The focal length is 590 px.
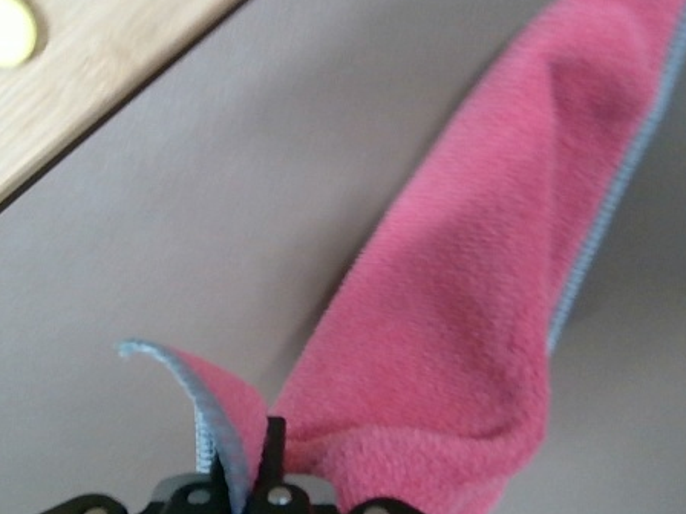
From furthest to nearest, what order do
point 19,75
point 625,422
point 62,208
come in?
point 625,422 > point 62,208 > point 19,75

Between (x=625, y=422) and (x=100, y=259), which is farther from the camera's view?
(x=625, y=422)

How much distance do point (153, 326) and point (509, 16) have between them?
169 mm

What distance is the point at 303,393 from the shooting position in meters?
0.198

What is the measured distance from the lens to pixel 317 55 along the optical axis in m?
0.197

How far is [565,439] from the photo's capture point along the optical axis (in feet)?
0.793

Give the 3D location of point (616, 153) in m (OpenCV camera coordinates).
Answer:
(0.092, -0.035, 0.207)

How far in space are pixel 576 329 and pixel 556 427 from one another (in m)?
0.042

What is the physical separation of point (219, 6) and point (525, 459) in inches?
7.31

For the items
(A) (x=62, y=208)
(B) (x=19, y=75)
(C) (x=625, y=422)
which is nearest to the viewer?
(B) (x=19, y=75)

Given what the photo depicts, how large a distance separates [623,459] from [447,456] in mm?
103

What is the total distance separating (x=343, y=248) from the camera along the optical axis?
0.218 meters

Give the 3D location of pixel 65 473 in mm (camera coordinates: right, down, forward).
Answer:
(-120, 93, 248)

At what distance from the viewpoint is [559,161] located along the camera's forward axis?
20.5 cm

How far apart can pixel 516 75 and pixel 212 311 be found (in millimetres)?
137

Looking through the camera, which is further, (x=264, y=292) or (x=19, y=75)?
(x=264, y=292)

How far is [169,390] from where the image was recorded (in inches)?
9.30

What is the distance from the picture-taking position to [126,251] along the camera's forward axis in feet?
0.716

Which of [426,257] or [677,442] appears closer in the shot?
[426,257]

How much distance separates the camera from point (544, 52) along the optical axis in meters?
0.195

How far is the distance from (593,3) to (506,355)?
4.63 inches

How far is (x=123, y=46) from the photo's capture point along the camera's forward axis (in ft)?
0.611

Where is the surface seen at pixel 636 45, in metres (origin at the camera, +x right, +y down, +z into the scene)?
(0.094, -0.068, 0.195)
